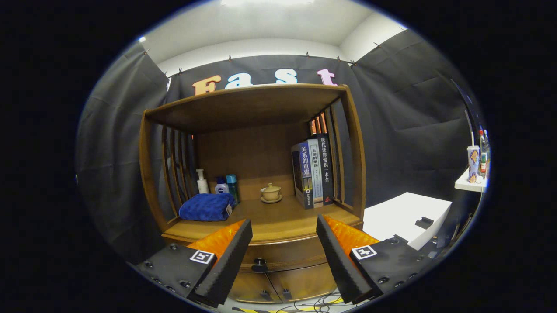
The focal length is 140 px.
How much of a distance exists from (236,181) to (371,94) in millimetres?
1351

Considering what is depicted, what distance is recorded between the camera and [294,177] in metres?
0.592

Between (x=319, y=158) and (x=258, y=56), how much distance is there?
1179 mm

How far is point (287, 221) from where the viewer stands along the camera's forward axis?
371 mm

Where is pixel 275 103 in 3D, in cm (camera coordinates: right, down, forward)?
(-1.1, -18.8, 41.2)

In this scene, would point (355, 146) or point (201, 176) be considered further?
point (201, 176)

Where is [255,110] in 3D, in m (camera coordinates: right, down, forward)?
(-0.076, -0.179, 0.454)

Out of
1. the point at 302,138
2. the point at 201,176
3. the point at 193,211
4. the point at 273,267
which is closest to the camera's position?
the point at 273,267

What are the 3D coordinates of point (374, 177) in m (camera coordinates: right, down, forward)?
(0.761, 0.179, 0.943)

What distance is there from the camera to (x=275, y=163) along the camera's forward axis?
0.665 metres

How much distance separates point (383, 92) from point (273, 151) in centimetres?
125.8

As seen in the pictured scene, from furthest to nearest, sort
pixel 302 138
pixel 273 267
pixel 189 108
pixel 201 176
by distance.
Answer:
1. pixel 302 138
2. pixel 201 176
3. pixel 189 108
4. pixel 273 267

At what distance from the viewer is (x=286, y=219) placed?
1.269 ft

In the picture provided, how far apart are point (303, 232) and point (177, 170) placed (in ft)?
1.568

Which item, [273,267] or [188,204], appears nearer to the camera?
[273,267]

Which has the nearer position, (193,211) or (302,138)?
(193,211)

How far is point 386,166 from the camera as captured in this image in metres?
0.936

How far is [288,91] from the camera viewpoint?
0.338 meters

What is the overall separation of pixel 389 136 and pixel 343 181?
957 mm

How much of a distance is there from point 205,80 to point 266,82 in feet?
1.681

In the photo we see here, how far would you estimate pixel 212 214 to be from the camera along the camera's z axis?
37.4cm

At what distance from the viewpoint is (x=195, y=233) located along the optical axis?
296 mm

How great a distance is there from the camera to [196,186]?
55.9cm
